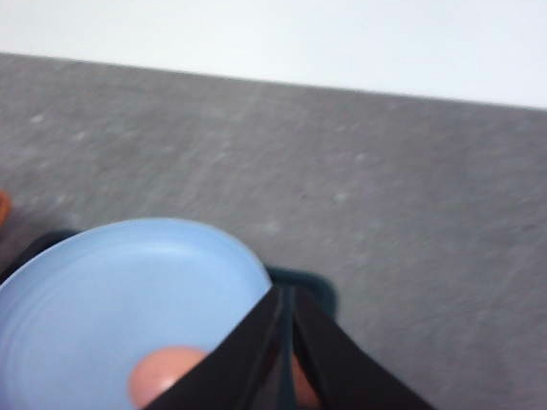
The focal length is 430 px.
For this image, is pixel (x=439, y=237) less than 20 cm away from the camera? Nope
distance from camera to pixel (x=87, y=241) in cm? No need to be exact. 36 cm
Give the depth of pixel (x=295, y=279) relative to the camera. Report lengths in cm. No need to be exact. 36 cm
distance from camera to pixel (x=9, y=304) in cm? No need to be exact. 31 cm
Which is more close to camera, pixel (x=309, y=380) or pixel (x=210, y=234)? Pixel (x=309, y=380)
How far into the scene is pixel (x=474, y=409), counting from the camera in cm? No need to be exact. 29 cm
